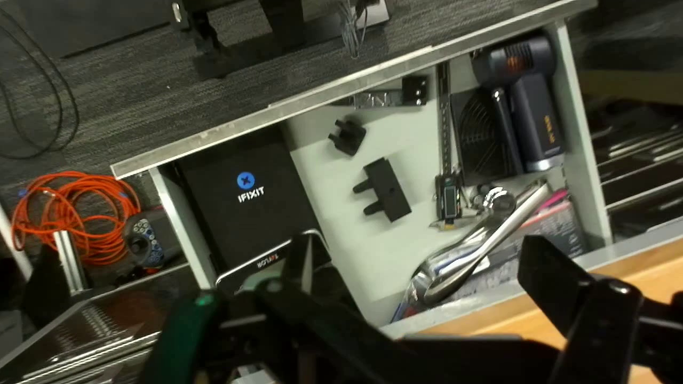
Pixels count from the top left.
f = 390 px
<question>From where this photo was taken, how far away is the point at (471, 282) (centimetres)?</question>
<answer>51.9 cm</answer>
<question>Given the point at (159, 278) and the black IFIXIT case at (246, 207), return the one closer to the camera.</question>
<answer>the black IFIXIT case at (246, 207)</answer>
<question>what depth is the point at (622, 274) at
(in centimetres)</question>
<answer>41.7 cm</answer>
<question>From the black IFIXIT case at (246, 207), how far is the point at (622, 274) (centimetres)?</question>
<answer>43.5 cm</answer>
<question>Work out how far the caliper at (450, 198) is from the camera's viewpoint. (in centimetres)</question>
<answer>52.6 cm</answer>
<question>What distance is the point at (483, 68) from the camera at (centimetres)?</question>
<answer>45.4 cm</answer>
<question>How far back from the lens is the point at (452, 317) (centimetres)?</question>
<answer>45.4 cm</answer>
